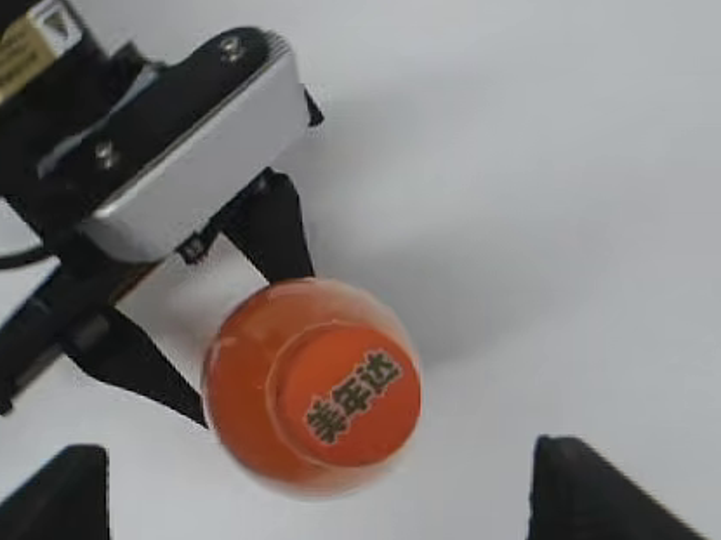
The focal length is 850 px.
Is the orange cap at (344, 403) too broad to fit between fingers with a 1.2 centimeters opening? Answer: yes
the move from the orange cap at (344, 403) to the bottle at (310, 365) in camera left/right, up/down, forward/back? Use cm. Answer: left: 0.7 centimeters / up: 0.8 centimeters / forward: 0.2 centimeters
